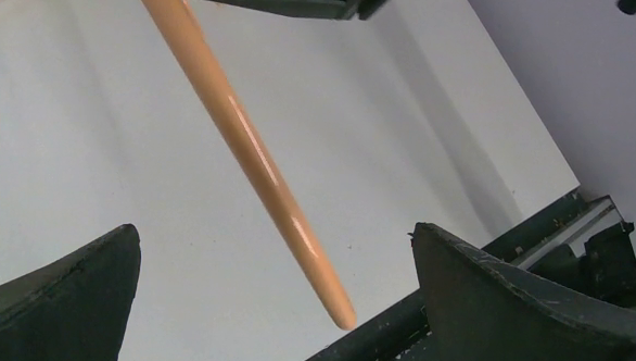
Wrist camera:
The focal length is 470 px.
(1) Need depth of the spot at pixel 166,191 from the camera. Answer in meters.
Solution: Somewhere near 0.385m.
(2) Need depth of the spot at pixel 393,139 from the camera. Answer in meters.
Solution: Somewhere near 0.578m.
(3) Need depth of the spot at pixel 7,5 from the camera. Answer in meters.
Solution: Somewhere near 0.368m.
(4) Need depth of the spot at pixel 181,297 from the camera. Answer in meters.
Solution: Somewhere near 0.359m.
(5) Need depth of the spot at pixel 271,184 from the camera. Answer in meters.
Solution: Somewhere near 0.166m.
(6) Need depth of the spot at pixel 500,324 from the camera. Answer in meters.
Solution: Somewhere near 0.093m.
